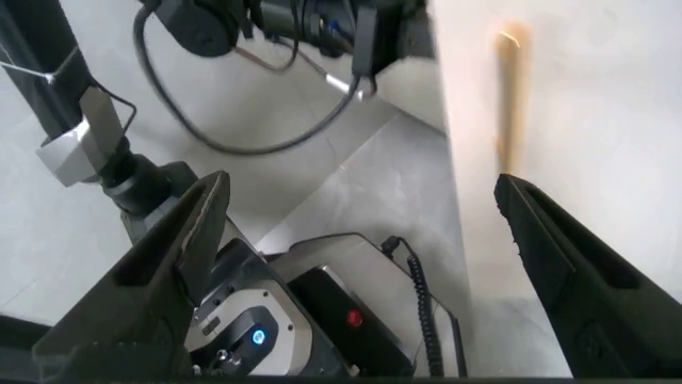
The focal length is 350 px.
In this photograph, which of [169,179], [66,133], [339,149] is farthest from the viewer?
[339,149]

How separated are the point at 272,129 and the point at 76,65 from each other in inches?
21.93

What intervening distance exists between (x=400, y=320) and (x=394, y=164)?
55.7cm

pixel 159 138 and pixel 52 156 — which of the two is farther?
pixel 159 138

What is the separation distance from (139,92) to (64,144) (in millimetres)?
321

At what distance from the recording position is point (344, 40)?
247 mm

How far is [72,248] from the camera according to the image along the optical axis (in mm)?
738

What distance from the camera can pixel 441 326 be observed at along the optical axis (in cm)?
55.5

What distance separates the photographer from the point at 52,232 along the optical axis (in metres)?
0.698

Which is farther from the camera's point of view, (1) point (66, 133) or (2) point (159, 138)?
(2) point (159, 138)

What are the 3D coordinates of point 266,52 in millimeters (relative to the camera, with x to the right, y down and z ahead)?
(-168, -315, 797)

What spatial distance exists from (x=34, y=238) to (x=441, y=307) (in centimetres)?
79.1

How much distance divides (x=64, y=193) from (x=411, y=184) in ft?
2.677

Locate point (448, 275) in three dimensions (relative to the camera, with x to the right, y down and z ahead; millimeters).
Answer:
(261, 207, 840)

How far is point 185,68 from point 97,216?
0.363m

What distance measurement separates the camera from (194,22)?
26.6 cm

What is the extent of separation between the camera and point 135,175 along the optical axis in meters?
0.511

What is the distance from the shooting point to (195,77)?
73.6 cm

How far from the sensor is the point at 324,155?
1074 millimetres

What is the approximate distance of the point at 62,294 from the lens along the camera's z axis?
2.563 feet

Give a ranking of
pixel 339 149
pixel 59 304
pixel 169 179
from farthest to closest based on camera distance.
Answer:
pixel 339 149 > pixel 59 304 > pixel 169 179

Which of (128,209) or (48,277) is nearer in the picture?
(128,209)

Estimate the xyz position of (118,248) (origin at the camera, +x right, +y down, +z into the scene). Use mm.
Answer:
(-510, 133, 796)
